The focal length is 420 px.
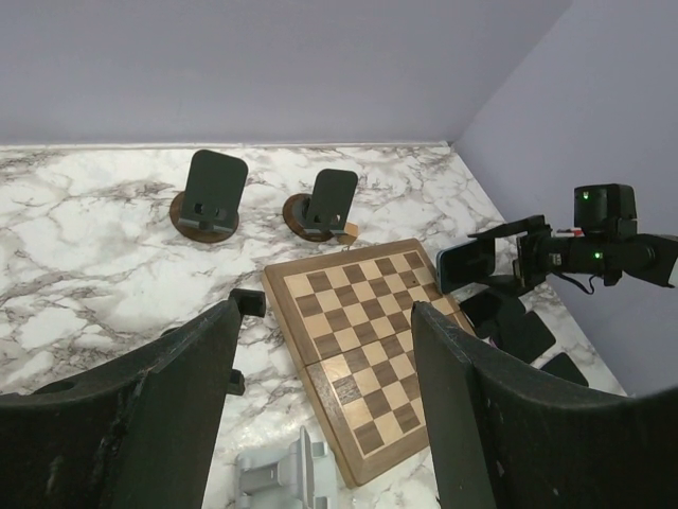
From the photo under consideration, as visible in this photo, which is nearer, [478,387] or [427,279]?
[478,387]

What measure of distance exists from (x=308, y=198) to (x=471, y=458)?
1.990 ft

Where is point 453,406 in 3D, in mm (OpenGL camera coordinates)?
(26, -35, -97)

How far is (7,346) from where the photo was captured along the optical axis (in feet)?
1.319

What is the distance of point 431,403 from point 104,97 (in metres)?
0.582

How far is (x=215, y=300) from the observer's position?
521 millimetres

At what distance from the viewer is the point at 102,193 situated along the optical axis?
53.5 cm

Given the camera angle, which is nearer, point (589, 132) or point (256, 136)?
point (256, 136)

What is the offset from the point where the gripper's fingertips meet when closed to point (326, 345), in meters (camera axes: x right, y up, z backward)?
(-0.013, -0.089, -0.374)

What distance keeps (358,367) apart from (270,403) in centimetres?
11.7

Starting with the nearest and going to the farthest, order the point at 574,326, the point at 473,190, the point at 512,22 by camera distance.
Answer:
1. the point at 512,22
2. the point at 574,326
3. the point at 473,190

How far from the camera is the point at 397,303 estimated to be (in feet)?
2.010

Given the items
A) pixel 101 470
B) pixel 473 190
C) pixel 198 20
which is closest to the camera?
pixel 101 470

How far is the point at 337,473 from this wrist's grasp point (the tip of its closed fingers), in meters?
0.389

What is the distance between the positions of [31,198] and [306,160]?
1.351 ft

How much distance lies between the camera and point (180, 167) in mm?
613

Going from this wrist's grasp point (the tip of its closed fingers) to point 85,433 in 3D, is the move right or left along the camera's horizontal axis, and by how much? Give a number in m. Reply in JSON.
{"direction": "left", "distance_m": 0.031}

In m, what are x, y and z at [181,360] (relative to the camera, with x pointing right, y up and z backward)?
(-0.037, -0.023, -0.096)

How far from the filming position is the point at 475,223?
85.9cm

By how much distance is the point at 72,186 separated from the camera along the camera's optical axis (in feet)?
1.717

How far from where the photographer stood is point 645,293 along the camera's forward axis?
74.3cm

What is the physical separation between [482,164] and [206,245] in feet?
2.282

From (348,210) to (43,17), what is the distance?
16.33 inches

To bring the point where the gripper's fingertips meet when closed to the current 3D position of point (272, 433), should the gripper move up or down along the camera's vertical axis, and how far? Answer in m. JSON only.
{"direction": "down", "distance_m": 0.175}

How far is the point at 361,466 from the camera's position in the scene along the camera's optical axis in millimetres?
460

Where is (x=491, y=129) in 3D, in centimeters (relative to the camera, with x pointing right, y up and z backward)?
(34.2, 29.7, -94.6)

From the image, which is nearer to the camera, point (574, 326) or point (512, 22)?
point (512, 22)
